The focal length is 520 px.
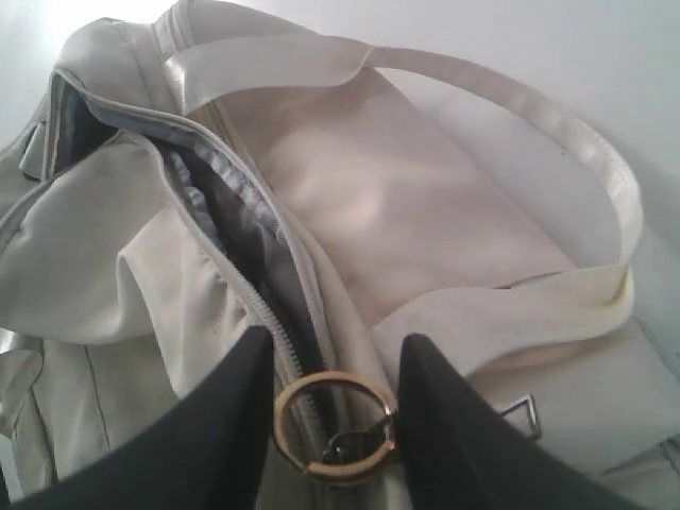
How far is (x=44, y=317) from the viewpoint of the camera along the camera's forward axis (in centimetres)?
30.5

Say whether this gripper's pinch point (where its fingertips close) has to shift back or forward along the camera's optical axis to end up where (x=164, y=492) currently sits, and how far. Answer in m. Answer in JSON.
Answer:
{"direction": "back", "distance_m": 0.062}

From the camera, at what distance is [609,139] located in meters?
0.28

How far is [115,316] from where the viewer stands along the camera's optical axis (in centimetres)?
29.8

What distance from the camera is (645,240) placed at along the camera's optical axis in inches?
10.12

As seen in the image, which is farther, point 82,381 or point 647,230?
point 82,381

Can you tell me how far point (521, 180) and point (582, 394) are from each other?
14.4 cm

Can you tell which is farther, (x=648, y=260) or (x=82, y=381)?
(x=82, y=381)

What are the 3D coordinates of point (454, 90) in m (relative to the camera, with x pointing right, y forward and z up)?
(0.074, 0.339, 0.091)

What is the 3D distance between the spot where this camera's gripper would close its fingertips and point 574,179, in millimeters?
213

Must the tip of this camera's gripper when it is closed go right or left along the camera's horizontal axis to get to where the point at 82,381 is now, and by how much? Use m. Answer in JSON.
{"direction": "left", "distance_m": 0.166}

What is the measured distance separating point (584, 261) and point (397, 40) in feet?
0.68

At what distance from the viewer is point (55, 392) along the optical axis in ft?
1.17

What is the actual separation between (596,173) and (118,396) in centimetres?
30.2

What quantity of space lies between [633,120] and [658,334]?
0.11 meters

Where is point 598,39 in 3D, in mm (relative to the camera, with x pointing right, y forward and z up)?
(146, 296, 108)

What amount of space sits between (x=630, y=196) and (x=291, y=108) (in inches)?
6.81

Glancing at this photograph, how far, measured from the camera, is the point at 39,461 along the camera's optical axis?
0.36m

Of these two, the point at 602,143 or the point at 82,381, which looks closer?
the point at 602,143

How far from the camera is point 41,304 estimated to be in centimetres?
30.5

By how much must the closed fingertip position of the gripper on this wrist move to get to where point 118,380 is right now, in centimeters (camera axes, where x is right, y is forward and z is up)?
(-13.6, 20.7, -6.0)

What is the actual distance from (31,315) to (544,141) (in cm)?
30.9

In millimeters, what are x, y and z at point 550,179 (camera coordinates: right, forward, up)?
(116, 288, 29)

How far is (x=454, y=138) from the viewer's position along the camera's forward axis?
0.33m

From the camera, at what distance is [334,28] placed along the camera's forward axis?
0.42 m
